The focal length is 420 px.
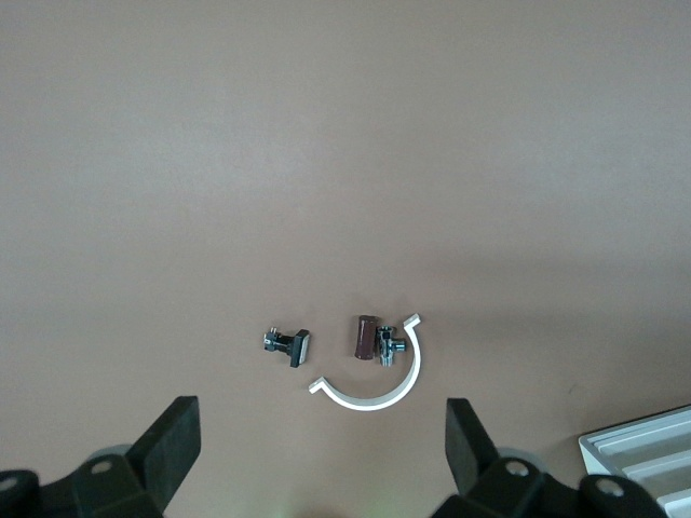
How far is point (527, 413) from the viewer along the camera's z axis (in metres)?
0.650

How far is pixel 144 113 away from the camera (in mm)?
594

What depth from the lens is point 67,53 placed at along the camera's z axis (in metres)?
0.584

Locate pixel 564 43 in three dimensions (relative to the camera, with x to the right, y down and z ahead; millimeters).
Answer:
(295, -302, 568)

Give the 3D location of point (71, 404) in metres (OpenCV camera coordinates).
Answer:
(-0.444, 0.225, 0.664)

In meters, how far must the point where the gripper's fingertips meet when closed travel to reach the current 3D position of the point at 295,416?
0.531

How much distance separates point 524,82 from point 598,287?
317 millimetres

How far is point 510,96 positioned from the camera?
0.580m

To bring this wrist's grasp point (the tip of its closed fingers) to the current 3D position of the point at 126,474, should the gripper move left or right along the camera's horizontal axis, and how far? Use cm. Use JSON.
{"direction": "left", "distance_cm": 4.4}

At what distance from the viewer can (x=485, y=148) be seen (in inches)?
23.27

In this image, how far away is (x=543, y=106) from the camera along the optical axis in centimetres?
58.1

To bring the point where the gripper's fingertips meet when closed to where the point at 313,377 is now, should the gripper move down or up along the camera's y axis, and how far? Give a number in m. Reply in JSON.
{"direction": "down", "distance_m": 0.114}

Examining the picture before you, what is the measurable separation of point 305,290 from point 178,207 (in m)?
0.223

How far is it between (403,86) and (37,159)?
541mm

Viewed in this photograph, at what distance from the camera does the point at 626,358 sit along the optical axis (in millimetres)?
633

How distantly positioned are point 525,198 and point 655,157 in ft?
0.626

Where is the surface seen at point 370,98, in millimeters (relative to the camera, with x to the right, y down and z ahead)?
(31, -231, 585)

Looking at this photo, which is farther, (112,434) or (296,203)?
(112,434)

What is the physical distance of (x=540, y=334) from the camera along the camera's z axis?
2.068ft

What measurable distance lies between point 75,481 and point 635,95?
0.724 meters

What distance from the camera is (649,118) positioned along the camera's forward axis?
580 mm

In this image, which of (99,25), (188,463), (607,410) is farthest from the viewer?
(607,410)

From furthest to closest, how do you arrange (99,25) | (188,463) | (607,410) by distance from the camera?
1. (607,410)
2. (99,25)
3. (188,463)

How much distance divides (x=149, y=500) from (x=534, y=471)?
9.0cm

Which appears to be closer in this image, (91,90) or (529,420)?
(91,90)

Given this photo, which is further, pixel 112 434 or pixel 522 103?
pixel 112 434

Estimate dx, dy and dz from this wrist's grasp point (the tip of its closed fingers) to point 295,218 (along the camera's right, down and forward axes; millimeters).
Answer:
(-68, -128, 448)
